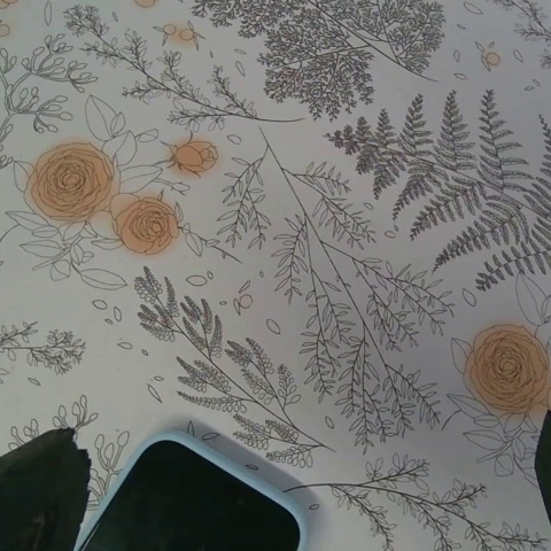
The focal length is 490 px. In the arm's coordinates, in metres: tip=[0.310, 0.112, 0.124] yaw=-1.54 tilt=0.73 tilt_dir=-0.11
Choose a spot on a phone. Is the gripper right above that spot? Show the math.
Phone: pixel (192, 505)
Going straight down, the gripper lands at: (292, 435)
Offset right in the image: about -0.039 m
Offset up in the image: about -0.026 m
Image right, in the arm's axes = (cos(yaw), sin(yaw)) = (cos(-1.54), sin(-1.54)) = (0.031, -1.000)
Image up, in the arm's axes = (-sin(yaw), cos(yaw)) = (1.000, 0.031)
Move = offset right * image right + offset up * image up = -0.039 * (0.031, -1.000) + (-0.026) * (1.000, 0.031) = (-0.027, 0.038) m
Target = tip + move = (0.310, 0.112) + (-0.027, 0.038) = (0.283, 0.150) m
Distance to move = sqrt((-0.027)^2 + 0.038^2) = 0.047 m
Lined up (within 0.02 m)? 0.047 >= 0.02, so no
